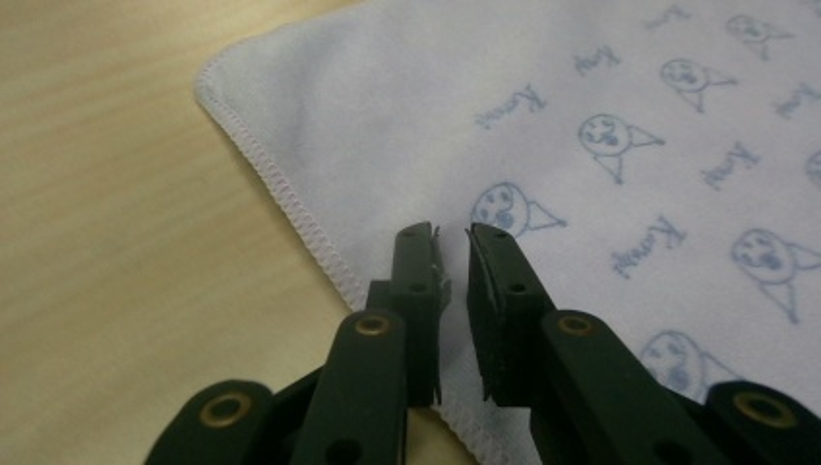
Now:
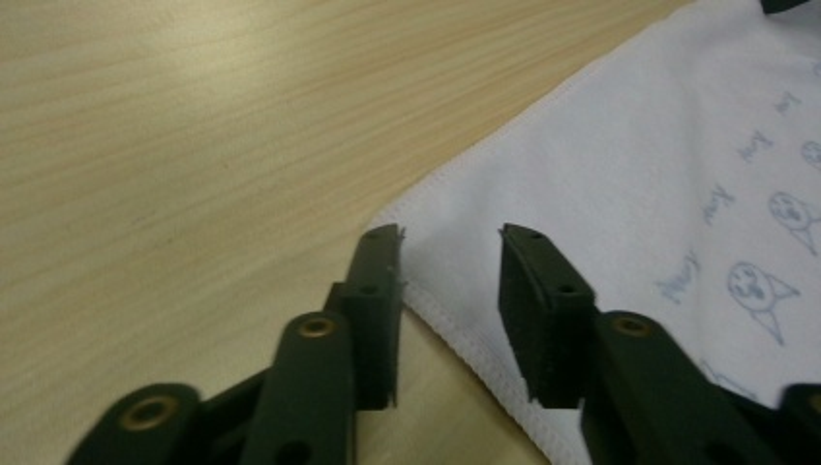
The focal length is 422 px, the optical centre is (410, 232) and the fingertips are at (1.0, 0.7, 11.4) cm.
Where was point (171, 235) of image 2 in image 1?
[140, 258]
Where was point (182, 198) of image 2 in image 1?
[155, 218]
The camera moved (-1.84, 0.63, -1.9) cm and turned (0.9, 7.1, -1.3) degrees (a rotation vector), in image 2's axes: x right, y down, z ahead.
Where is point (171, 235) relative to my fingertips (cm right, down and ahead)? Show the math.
Match in image 1: (140, 258)
Lens distortion: small
Corrected for the turn = (140, 258) rotated by (-0.9, -7.1, 1.3) degrees = (58, 260)
Parallax in x = 58 - 171 = -113 px
Pixels from centre = 58 - 410 = -352 px
Depth = (focal length · move right - pixels from centre · move ahead) / parallax = (422 · (-1.84) - (-352) · (-1.9)) / (-113) = (-776.48 - 668.8) / (-113) = -1445.28 / (-113) = 12.8 cm
Right of the camera = (x - centre x) · depth / focal length = (171 - 410) · 12.8 / 422 = -7.2 cm
Down from the camera = (y - centre y) · depth / focal length = (235 - 232) · 12.8 / 422 = 0.1 cm
Offset = (right, down, depth) - fingertips = (-7.2, 0.1, 12.8) - (1.0, 0.7, 11.4) = (-8.2, -0.6, 1.4) cm
Would the fingertips close on that exact spot? no
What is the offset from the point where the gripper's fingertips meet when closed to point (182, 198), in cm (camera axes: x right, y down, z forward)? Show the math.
Match in image 1: (155, 218)
Lens distortion: small
Corrected for the turn = (155, 218) rotated by (-0.9, -7.1, 1.3) degrees = (78, 217)
Parallax in x = 78 - 182 = -104 px
Pixels from centre = 78 - 410 = -332 px
Depth = (focal length · move right - pixels from centre · move ahead) / parallax = (422 · (-1.84) - (-332) · (-1.9)) / (-104) = (-776.48 - 630.8) / (-104) = -1407.28 / (-104) = 13.5 cm
Right of the camera = (x - centre x) · depth / focal length = (182 - 410) · 13.5 / 422 = -7.3 cm
Down from the camera = (y - centre y) · depth / focal length = (198 - 232) · 13.5 / 422 = -1.1 cm
Offset = (right, down, depth) - fingertips = (-7.3, -1.1, 13.5) - (1.0, 0.7, 11.4) = (-8.3, -1.8, 2.1) cm
Would the fingertips close on that exact spot? no
